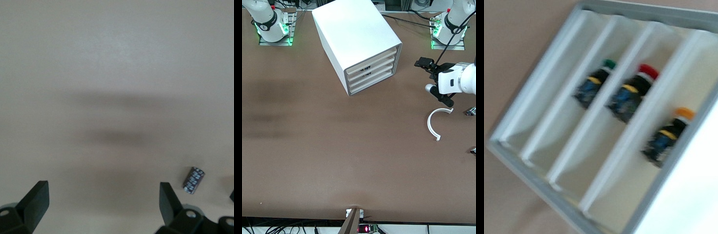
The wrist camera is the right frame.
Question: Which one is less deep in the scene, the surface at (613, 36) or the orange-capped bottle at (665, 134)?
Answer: The nearer to the camera, of the surface at (613, 36) and the orange-capped bottle at (665, 134), is the orange-capped bottle at (665, 134).

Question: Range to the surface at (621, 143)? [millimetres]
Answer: The surface at (621, 143) is at a depth of 361 millimetres.

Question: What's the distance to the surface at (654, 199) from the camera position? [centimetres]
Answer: The camera sees the surface at (654, 199) at a depth of 30.0 centimetres.

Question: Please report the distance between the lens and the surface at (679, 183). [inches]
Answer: The distance from the camera to the surface at (679, 183) is 12.7 inches.

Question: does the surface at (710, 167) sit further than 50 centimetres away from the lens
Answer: no

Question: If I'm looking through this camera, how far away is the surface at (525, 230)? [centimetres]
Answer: The estimated depth of the surface at (525, 230) from the camera is 62.8 centimetres.

